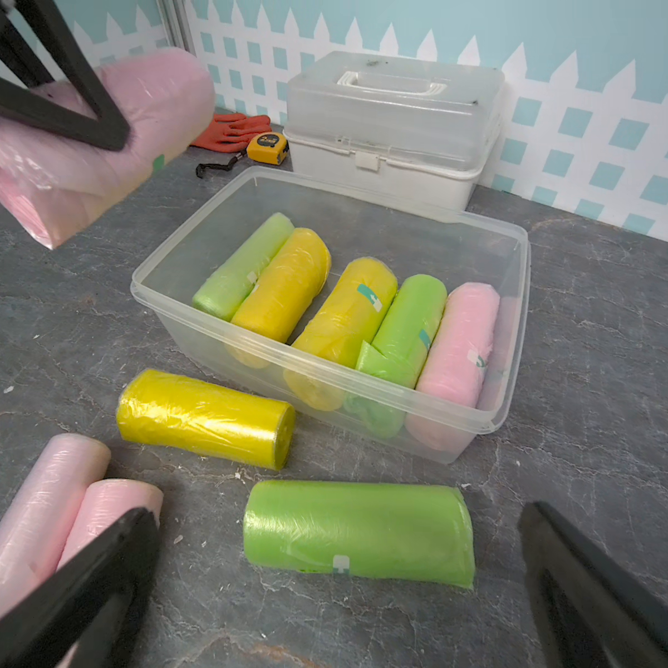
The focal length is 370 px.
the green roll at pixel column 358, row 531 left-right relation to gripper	Right
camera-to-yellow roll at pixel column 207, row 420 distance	274 millimetres
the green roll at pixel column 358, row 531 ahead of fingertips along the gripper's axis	91 millimetres
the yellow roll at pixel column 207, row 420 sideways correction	Left by 95 millimetres
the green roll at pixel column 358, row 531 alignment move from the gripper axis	Right by 13 millimetres, down by 123 millimetres
